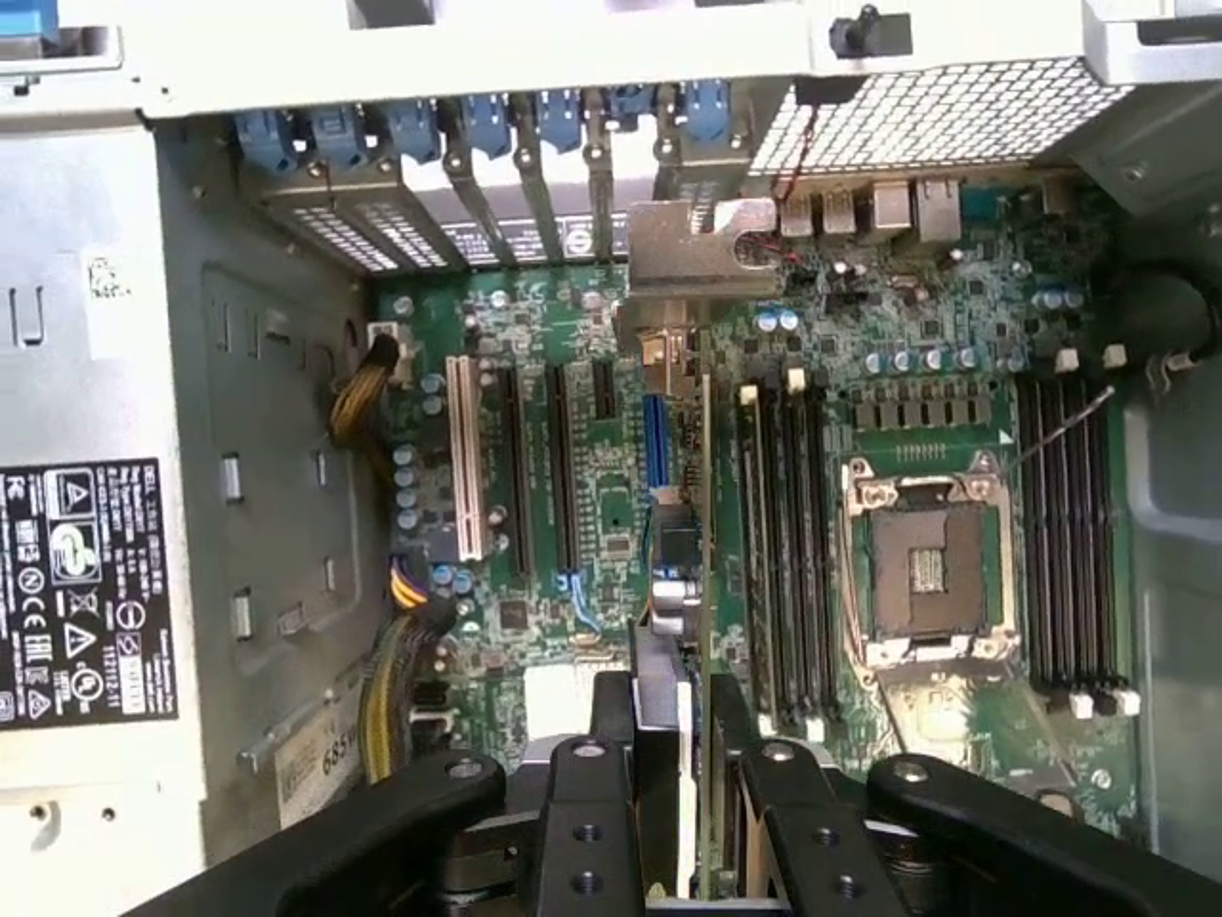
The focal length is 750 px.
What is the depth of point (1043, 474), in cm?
32.6
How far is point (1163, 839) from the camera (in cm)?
31.8
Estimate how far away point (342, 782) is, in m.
0.273
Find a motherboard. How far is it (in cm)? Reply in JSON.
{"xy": [919, 591], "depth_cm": 32.7}
